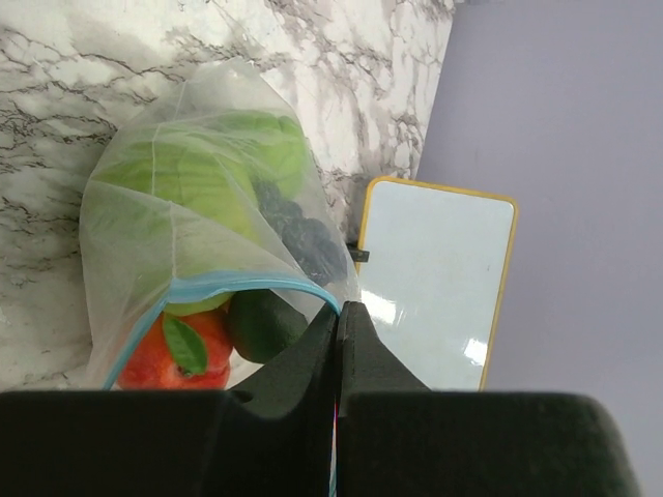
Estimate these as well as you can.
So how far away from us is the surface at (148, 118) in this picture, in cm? 27.5 centimetres
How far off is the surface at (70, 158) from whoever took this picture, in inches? 10.0 inches
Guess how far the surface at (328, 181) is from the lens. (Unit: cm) 48.6 centimetres
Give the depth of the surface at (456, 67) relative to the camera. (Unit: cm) 74.8 centimetres
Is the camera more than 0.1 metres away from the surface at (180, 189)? yes
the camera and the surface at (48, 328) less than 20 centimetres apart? no
